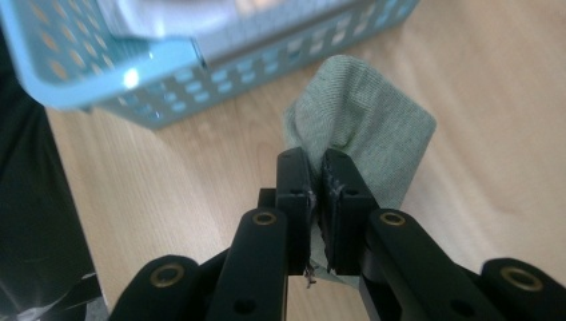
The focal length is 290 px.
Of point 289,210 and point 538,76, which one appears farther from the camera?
point 538,76

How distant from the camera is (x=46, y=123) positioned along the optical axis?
228mm

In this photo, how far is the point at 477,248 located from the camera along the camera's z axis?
17.4 centimetres

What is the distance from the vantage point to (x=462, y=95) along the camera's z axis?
0.187 meters

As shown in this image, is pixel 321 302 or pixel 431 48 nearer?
pixel 321 302

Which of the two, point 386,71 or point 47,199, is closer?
point 386,71

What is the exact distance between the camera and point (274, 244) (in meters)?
0.064

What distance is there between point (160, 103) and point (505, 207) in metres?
0.212

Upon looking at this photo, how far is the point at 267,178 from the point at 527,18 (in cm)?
20.5

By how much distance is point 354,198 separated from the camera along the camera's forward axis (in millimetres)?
77

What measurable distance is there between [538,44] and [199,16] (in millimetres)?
226

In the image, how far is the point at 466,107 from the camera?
186 mm

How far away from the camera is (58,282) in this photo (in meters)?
0.232

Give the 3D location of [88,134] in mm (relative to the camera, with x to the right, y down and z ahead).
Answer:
(-125, -17, 187)

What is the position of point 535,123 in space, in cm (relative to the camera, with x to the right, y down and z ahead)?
(16.2, -2.4, 18.4)

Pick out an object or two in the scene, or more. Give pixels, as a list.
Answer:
- grey-green cloth (363, 121)
- basket (100, 74)

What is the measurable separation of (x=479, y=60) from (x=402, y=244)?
0.185 metres

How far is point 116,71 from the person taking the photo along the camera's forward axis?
11.0cm
